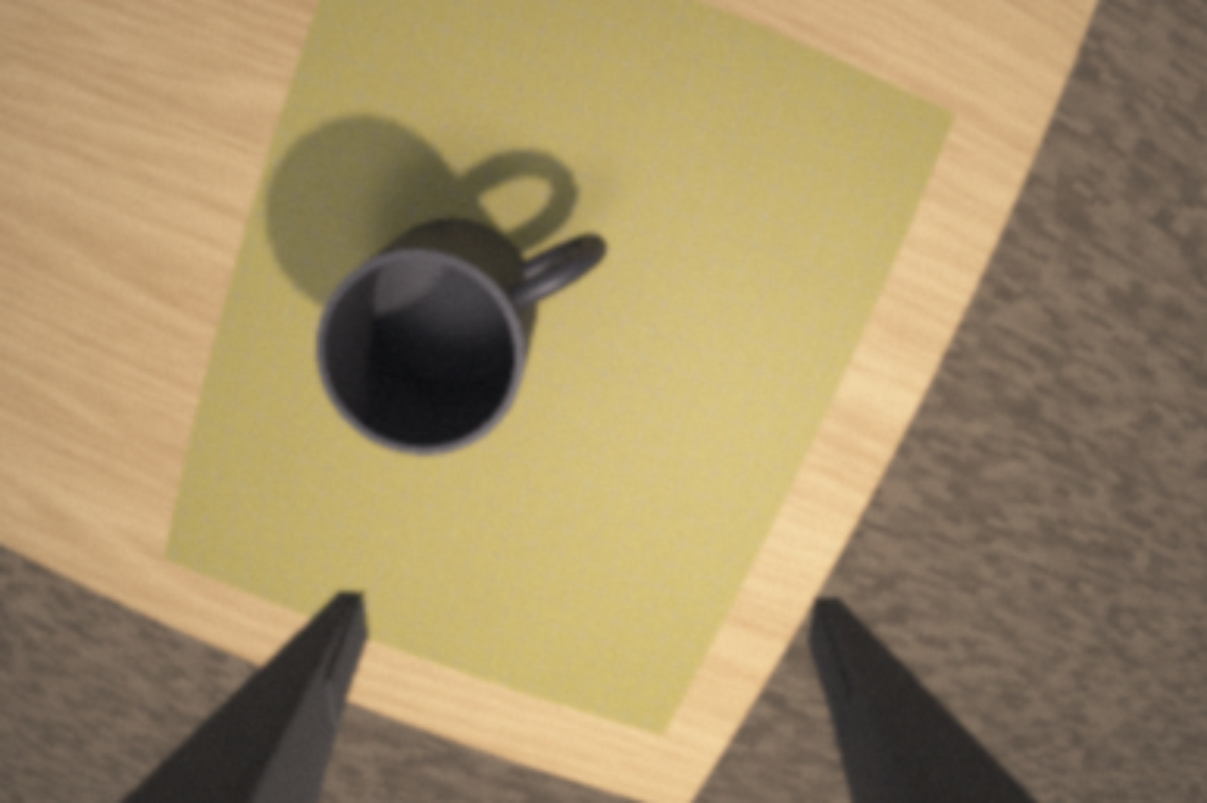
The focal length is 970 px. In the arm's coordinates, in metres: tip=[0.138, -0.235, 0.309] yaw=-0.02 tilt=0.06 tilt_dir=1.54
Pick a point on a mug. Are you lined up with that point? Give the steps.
Mug: pixel (439, 332)
Spot straight below the gripper: (592, 274)
Error right in the image ~ -0.067 m
Error up in the image ~ -0.025 m
Image right, in the arm's axes = (cos(yaw), sin(yaw)) = (cos(-0.02), sin(-0.02)) = (1.000, -0.020)
Image up, in the arm's axes = (-sin(yaw), cos(yaw)) = (0.020, 1.000)
Move = error right * image right + error up * image up = -0.067 * (1.000, -0.020) + (-0.025) * (0.020, 1.000) = (-0.068, -0.024) m
Goal = tip + move = (0.138, -0.235) + (-0.068, -0.024) = (0.070, -0.259) m
Distance to move = sqrt((-0.068)**2 + (-0.024)**2) = 0.072 m
Lined up (within 0.02 m)? 0.072 >= 0.02, so no
